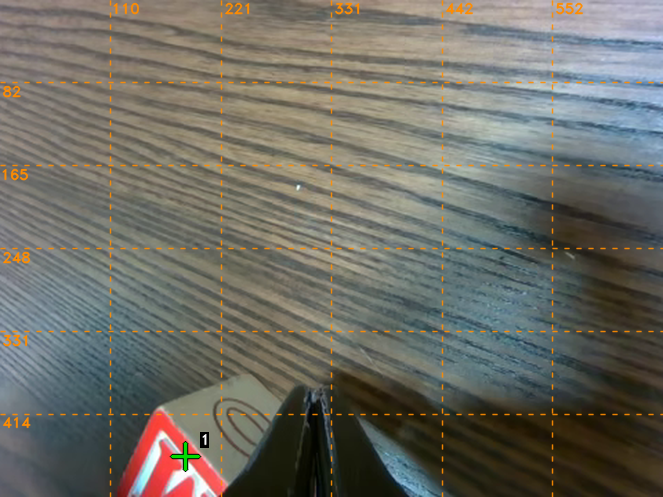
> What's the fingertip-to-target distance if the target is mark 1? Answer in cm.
Approx. 2.7 centimetres.
